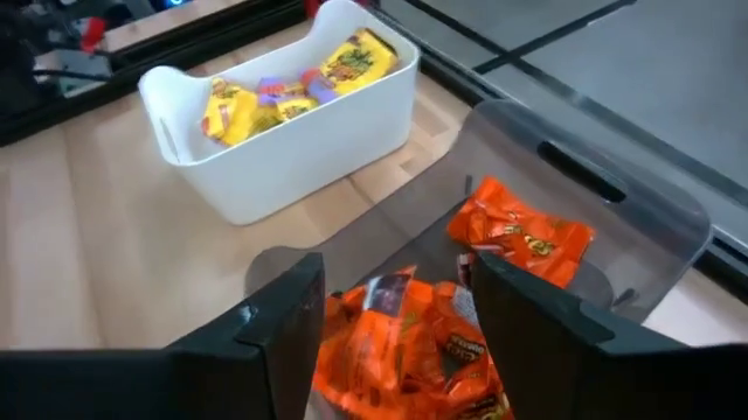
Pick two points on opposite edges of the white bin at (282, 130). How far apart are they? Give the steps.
Physical span ≈ 18.4 cm
Edge pixels: (164, 160), (418, 63)
Span in pixels = sqrt((418 - 164)^2 + (160 - 63)^2) = 272 px
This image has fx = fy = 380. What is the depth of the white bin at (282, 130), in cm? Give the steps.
Depth = focal length * physical span / span in pixels = 380 * 18.4 / 272 = 25.7 cm
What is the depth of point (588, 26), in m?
1.865
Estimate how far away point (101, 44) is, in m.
0.503
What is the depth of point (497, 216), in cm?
23.7
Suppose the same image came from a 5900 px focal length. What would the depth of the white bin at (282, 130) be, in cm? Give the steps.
Depth = focal length * physical span / span in pixels = 5900 * 18.4 / 272 = 399.1 cm
